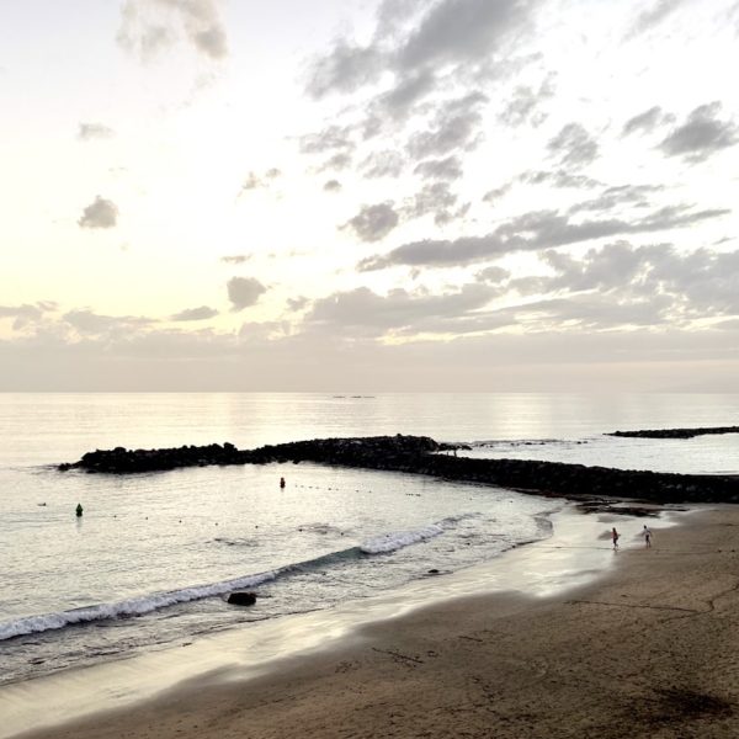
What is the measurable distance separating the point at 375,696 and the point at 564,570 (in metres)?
14.1

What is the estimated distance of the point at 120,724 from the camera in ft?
41.7

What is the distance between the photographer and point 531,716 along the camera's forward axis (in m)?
11.9

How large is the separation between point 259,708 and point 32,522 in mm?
31046

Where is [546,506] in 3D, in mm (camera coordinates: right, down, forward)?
(12639, 9821, 44125)

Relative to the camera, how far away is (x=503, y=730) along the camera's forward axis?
11.4 metres

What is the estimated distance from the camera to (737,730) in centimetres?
1083

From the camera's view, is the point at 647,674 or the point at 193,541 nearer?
the point at 647,674

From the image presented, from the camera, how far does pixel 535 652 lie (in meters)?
15.8

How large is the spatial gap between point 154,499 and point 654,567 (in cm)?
3619

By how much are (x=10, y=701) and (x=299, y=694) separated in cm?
663

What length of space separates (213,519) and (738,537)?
2929 centimetres

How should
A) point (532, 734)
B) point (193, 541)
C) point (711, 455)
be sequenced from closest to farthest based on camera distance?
1. point (532, 734)
2. point (193, 541)
3. point (711, 455)

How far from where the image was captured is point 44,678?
15.6 m

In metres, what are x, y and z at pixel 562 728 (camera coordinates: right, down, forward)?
(3.54, 6.59, 11.32)

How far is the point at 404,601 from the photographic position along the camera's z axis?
21.8 metres

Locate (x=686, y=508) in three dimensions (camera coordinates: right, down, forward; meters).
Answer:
(21.19, 9.26, 41.22)

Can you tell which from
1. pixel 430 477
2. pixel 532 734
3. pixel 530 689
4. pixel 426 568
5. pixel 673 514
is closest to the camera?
pixel 532 734

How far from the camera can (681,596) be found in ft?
65.4

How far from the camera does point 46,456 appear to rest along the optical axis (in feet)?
260

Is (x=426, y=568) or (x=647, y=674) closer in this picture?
(x=647, y=674)

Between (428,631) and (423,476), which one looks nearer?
(428,631)

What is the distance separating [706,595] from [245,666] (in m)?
14.6
